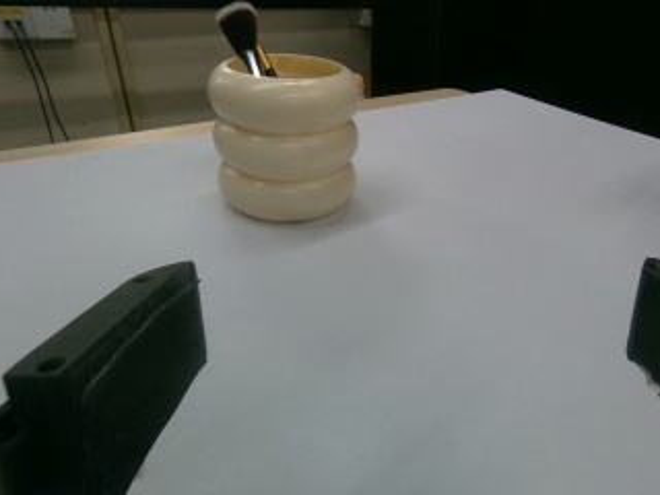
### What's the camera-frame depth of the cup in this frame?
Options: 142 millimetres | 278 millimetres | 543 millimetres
278 millimetres

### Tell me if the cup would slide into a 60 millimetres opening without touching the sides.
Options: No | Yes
No

